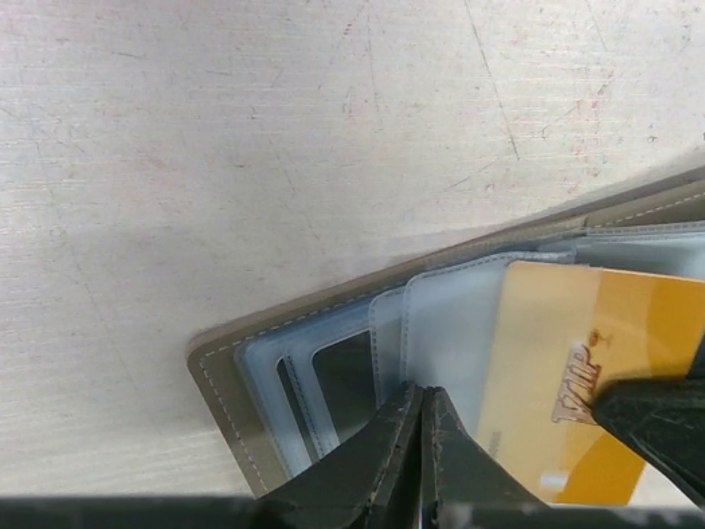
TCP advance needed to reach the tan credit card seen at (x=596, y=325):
0.7 in
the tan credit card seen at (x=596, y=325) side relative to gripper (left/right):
right
